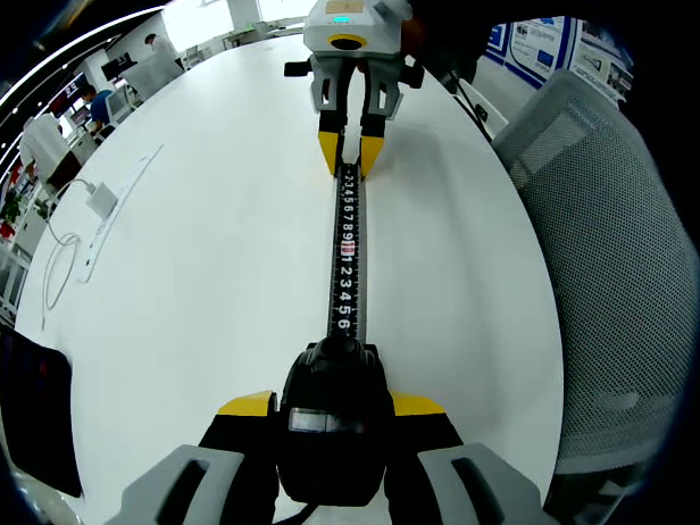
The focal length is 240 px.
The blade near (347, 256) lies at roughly 19.0 centimeters from the camera.
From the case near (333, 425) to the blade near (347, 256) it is 13.4 centimeters.
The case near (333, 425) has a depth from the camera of 7.1 centimeters.
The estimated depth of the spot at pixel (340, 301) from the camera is 17.2 centimeters.
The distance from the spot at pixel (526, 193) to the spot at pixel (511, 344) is 22.2 centimeters.
